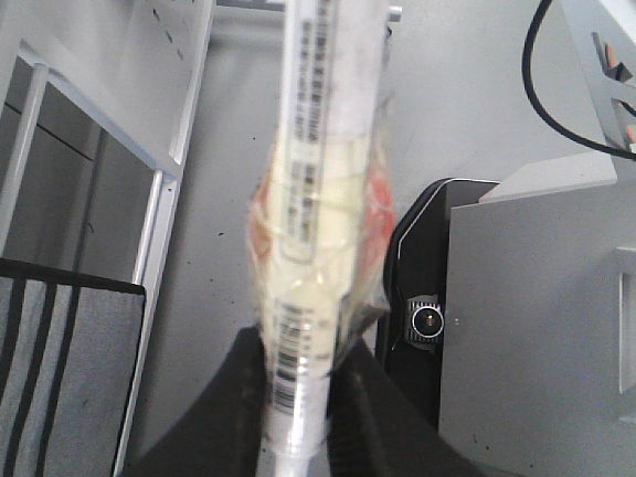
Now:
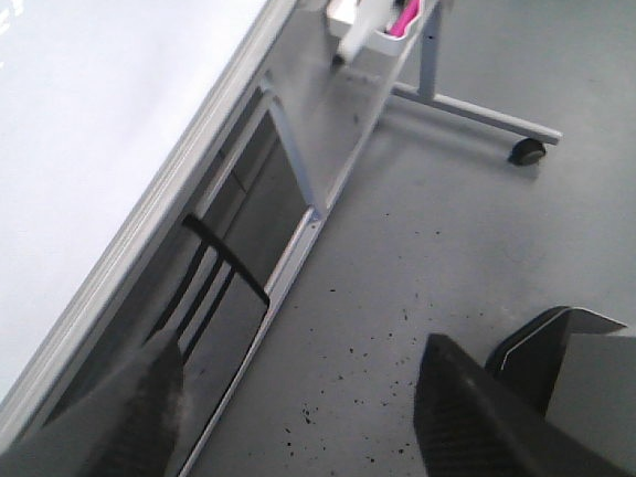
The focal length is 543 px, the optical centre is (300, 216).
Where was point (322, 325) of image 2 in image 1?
[221, 269]
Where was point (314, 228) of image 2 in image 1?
[170, 190]
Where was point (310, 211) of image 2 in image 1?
[159, 175]
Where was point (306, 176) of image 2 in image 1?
[137, 142]
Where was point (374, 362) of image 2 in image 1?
hidden
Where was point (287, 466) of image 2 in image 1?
hidden
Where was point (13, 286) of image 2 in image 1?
out of view
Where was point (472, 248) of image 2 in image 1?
hidden
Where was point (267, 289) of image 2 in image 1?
[138, 274]
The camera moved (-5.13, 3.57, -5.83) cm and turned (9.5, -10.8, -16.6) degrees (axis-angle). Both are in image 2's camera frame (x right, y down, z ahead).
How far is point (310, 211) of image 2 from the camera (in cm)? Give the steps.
In image 1: (159, 175)
Lens distortion: small
With the camera's turn undone = (159, 175) rotated by (-9.5, 10.8, 16.6) degrees = (268, 241)
Disparity in x = 268 − 310 = -42 px
Pixels from centre = 268 − 300 = -32 px
Depth = (focal length × move right − pixels from centre × move ahead) / disparity = (543 × (-5.13) − (-32) × (-5.83)) / (-42) = (-2785.59 − 186.56) / (-42) = -2972.15 / (-42) = 70.8 cm
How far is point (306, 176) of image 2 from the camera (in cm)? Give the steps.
In image 1: (137, 142)
Lens distortion: small
With the camera's turn undone = (137, 142) rotated by (-9.5, 10.8, 16.6) degrees = (258, 206)
Disparity in x = 258 − 306 = -48 px
Pixels from centre = 258 − 300 = -42 px
Depth = (focal length × move right − pixels from centre × move ahead) / disparity = (543 × (-5.13) − (-42) × (-5.83)) / (-48) = (-2785.59 − 244.86) / (-48) = -3030.45 / (-48) = 63.1 cm
